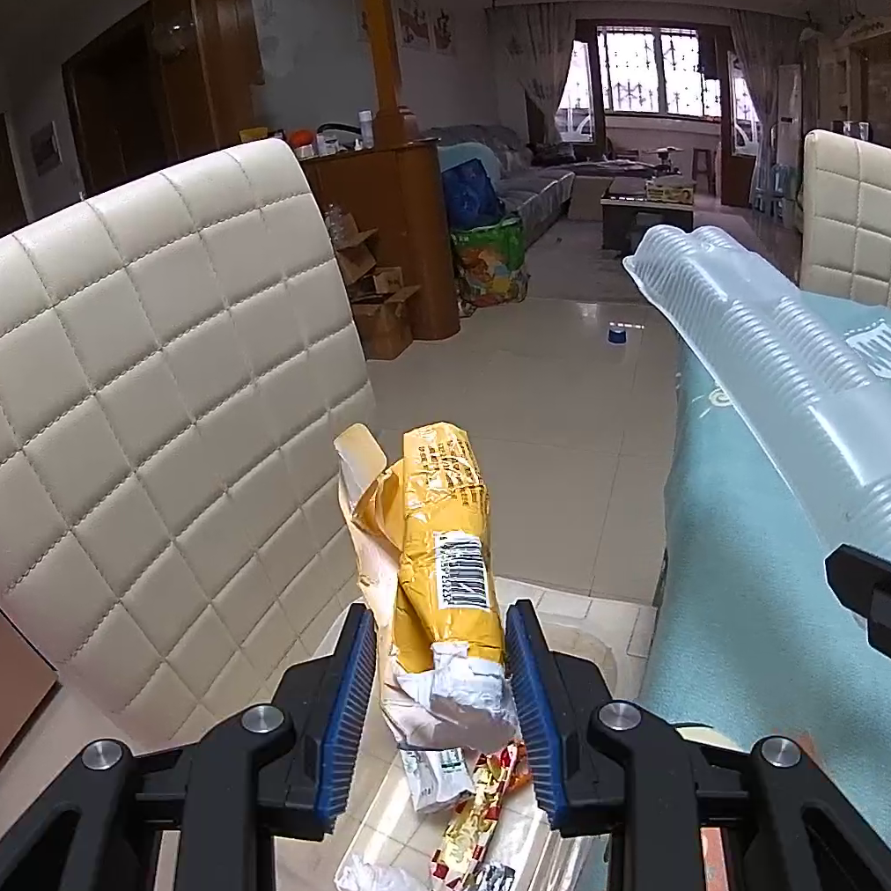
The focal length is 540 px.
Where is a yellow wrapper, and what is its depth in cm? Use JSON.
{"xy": [447, 582], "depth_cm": 11.5}
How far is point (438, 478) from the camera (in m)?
0.143
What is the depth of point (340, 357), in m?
0.483
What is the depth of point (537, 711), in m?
0.081
